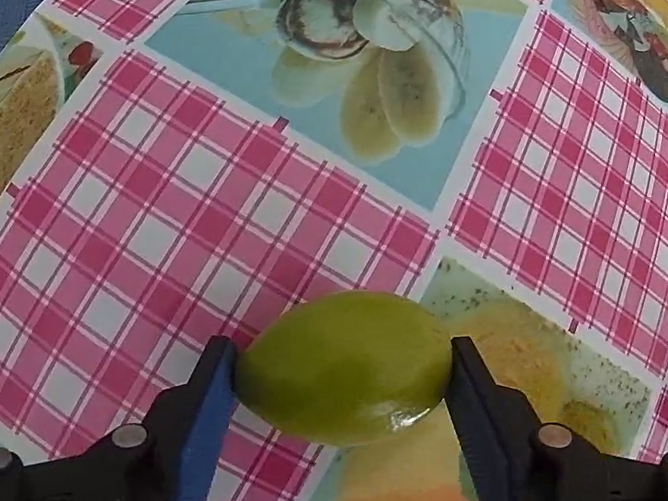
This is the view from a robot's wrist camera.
<question>The green fruit seen at (345, 369) width? A rough figure will do.</question>
<answer>Around 2 inches.</answer>
